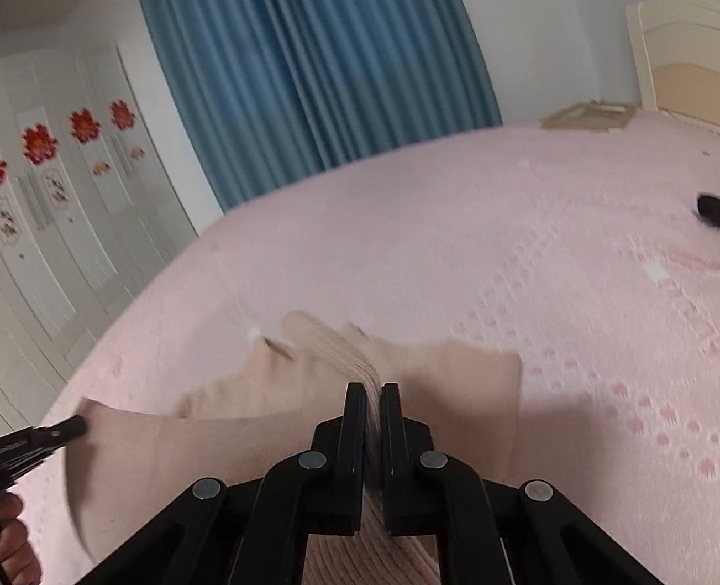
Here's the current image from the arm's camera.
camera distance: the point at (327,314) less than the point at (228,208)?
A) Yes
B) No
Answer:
A
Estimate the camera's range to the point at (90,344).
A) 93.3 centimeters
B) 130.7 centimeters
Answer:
B
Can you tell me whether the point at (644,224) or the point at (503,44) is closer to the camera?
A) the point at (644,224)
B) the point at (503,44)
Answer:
A
